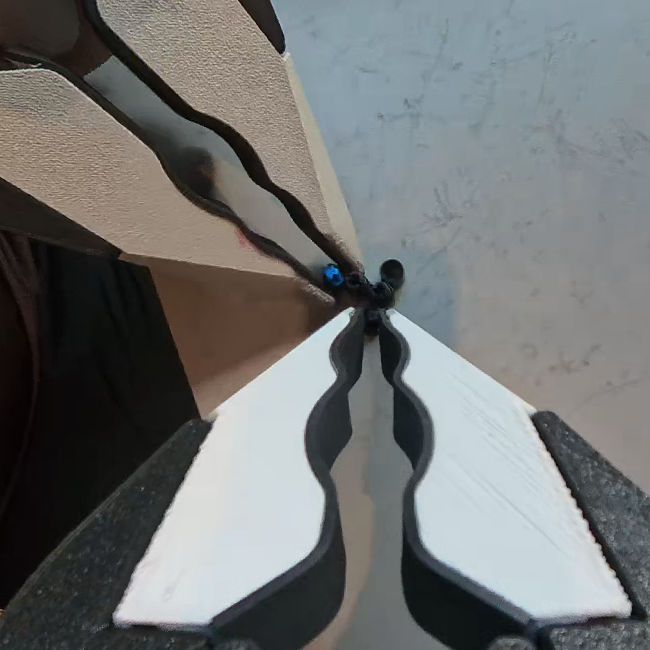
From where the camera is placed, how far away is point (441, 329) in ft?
0.54

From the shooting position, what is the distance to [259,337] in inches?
7.00

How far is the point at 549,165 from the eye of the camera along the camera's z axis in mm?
165

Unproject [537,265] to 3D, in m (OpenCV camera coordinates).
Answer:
(0.068, -0.018, 0.162)

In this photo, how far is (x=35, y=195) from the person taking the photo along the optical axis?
0.406ft

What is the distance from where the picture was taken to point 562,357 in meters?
0.16

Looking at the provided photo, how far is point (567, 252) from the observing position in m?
0.16

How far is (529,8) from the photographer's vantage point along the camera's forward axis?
0.17m

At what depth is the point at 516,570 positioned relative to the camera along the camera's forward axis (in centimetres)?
6.4

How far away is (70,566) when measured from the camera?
71mm
